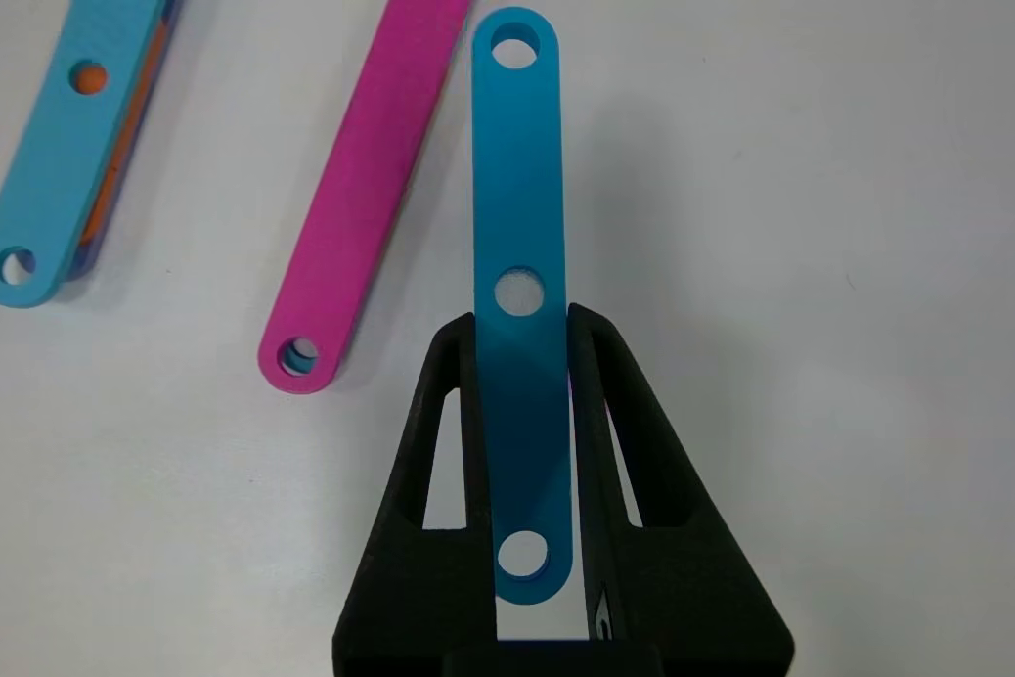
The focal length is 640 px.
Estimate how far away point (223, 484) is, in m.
0.160
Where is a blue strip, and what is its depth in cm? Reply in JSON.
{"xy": [517, 195], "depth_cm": 12.9}
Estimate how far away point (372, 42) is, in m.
0.173
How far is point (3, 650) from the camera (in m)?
0.154
